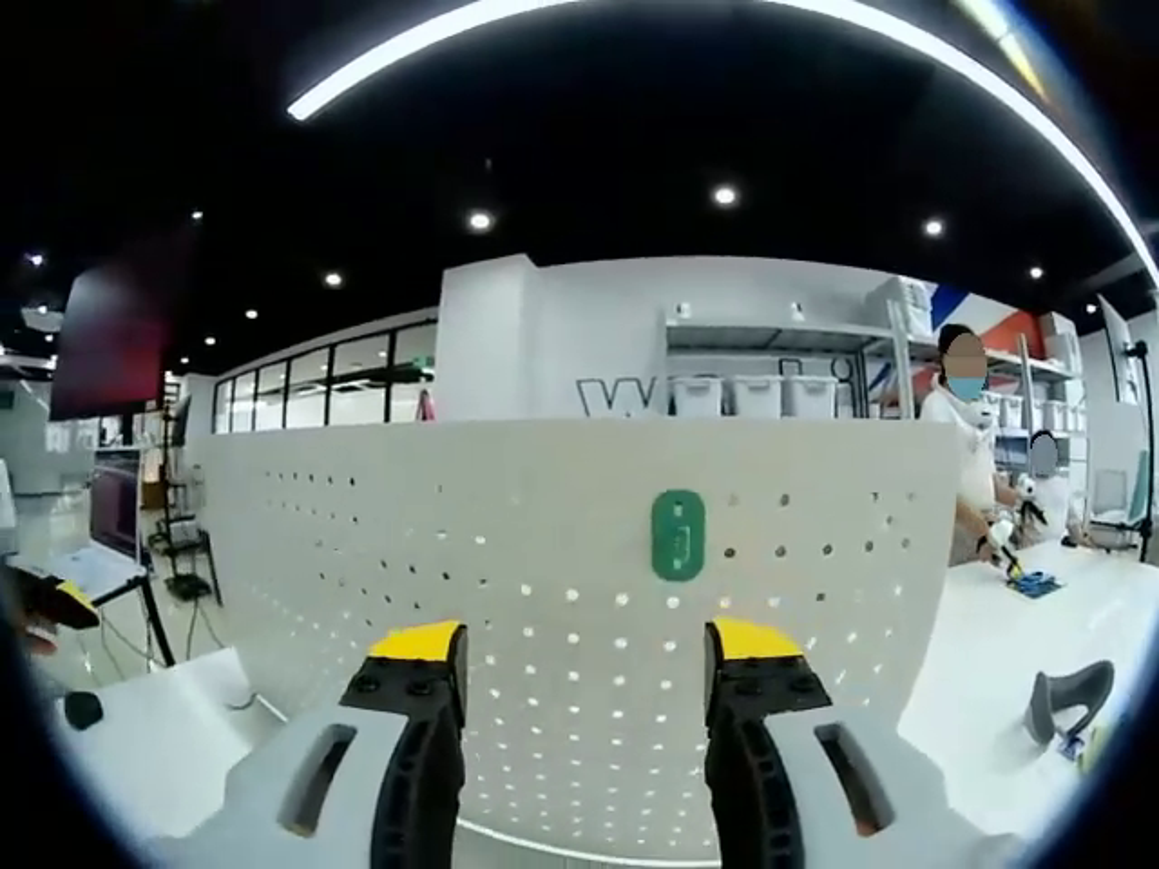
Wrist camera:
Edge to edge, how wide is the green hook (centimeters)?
2.8 cm.
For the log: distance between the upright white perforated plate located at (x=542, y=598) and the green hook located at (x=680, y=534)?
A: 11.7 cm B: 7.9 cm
B
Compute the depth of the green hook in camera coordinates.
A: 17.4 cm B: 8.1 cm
A
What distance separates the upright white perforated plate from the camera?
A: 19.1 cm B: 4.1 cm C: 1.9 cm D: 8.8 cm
A
